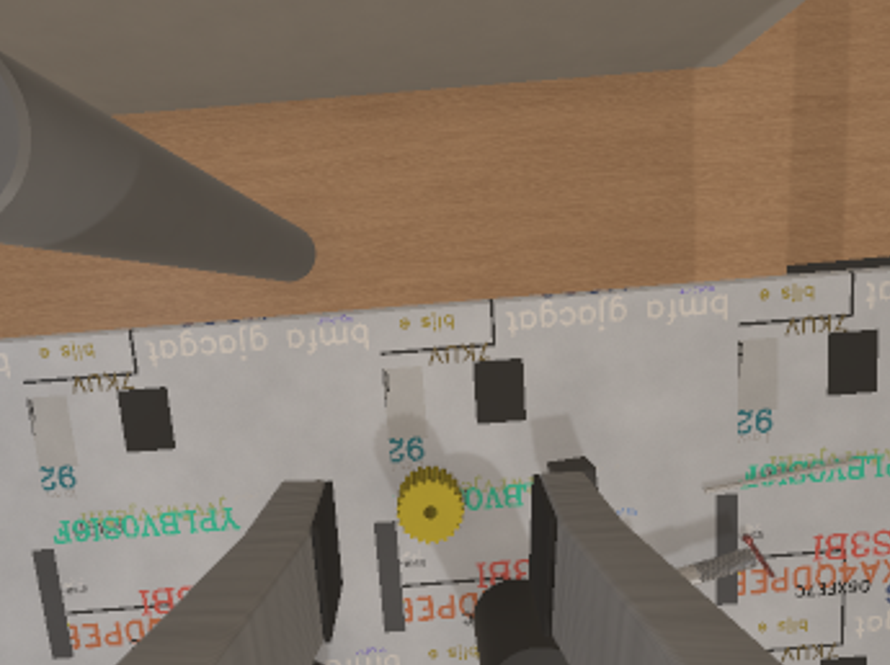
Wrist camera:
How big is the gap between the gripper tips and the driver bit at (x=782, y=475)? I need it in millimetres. approximately 257 millimetres
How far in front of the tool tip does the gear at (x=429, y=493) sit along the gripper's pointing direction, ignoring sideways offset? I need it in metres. approximately 0.142 metres
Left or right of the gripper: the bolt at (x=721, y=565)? right
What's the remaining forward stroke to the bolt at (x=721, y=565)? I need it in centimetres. approximately 14.3 centimetres
